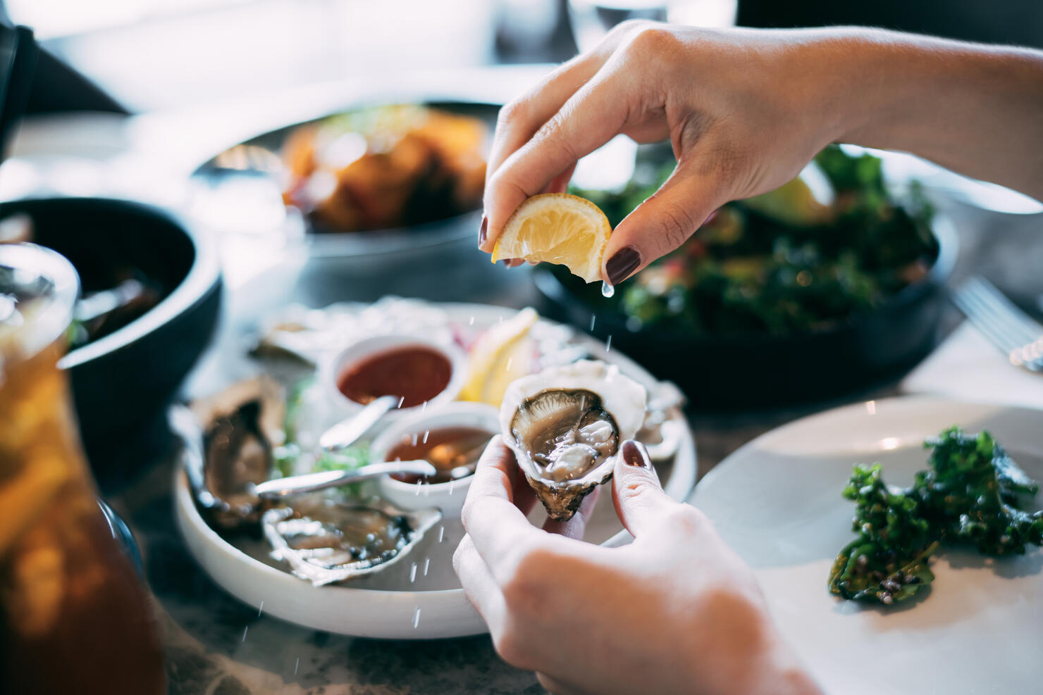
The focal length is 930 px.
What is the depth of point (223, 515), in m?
0.478
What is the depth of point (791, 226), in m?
0.724
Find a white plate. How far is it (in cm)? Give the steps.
Pixel: (404, 584)
Edges: (228, 592), (691, 454)
Span in the image = √((691 − 228)² + (592 − 454)²) = 483 px
True span ≈ 22.9 cm
Distance from the camera = focal length × true span ÷ span in the image = 930 × 22.9 ÷ 483 = 44.1 cm
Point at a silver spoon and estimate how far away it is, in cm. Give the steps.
Pixel: (337, 477)
Edges: (254, 492), (437, 469)
Span in the image = √((437 − 254)² + (492 − 469)²) = 184 px
True span ≈ 9.4 cm
Distance from the camera = focal length × true span ÷ span in the image = 930 × 9.4 ÷ 184 = 47.5 cm
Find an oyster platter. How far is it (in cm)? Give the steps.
Pixel: (401, 456)
Edges: (180, 515), (671, 386)
Span in the image = √((671 − 180)² + (515 − 386)²) = 508 px
True span ≈ 26.9 cm
Distance from the camera = focal length × true span ÷ span in the image = 930 × 26.9 ÷ 508 = 49.2 cm
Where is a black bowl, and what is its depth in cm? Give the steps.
Pixel: (769, 353)
Edges: (543, 312), (938, 338)
Span in the image = √((938 − 543)² + (338 − 312)²) = 396 px
True span ≈ 24.4 cm
Distance from the camera = focal length × true span ÷ span in the image = 930 × 24.4 ÷ 396 = 57.3 cm
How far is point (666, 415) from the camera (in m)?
0.527
